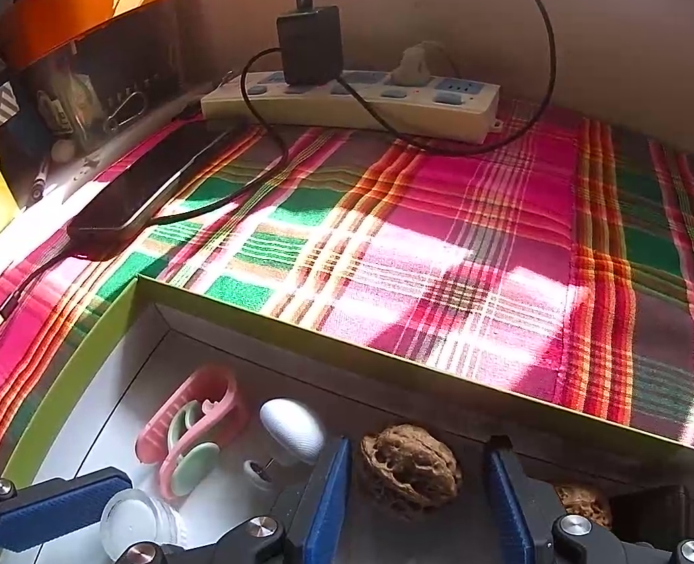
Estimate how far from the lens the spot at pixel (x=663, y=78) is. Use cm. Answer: about 25.3 cm
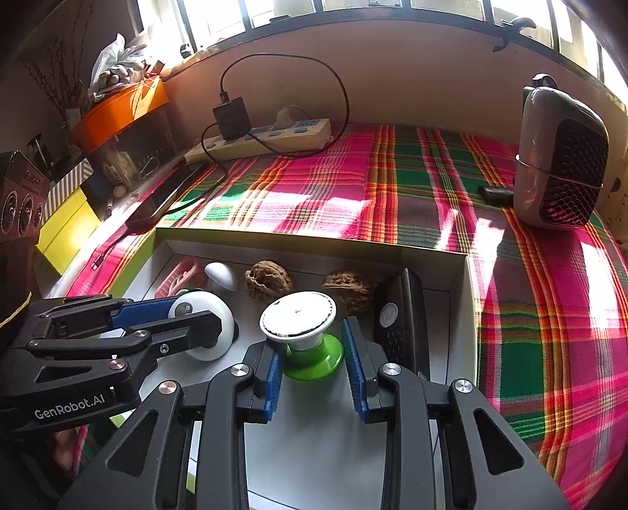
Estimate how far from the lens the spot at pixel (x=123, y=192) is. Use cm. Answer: about 39.9 cm
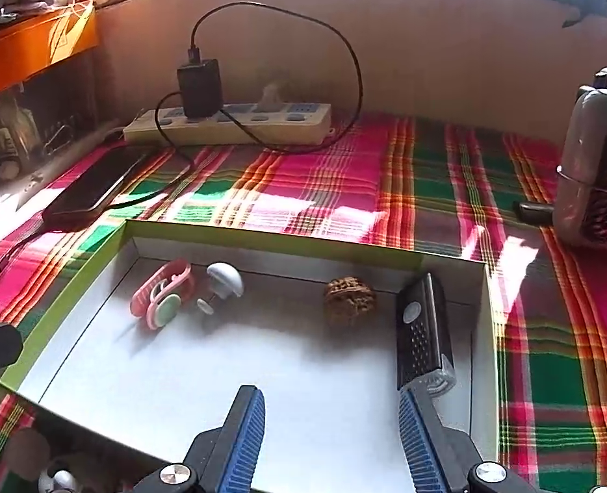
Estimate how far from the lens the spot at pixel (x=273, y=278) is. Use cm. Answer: about 25.8 cm
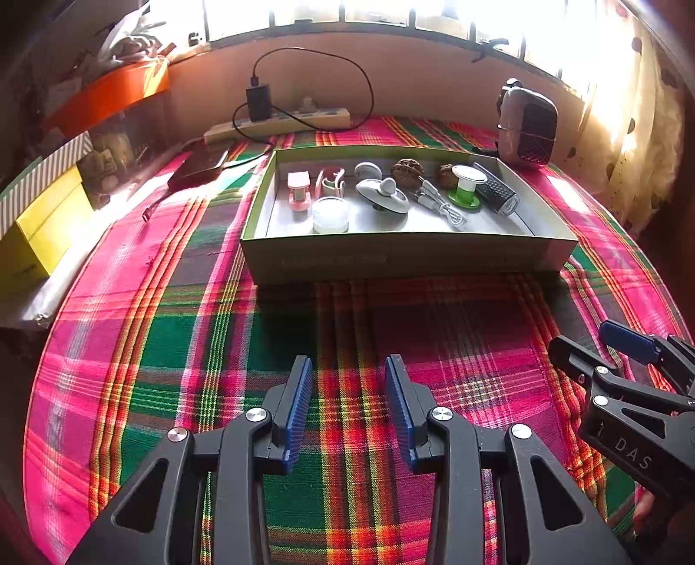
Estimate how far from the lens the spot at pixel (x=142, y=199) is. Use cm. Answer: about 25.9 cm
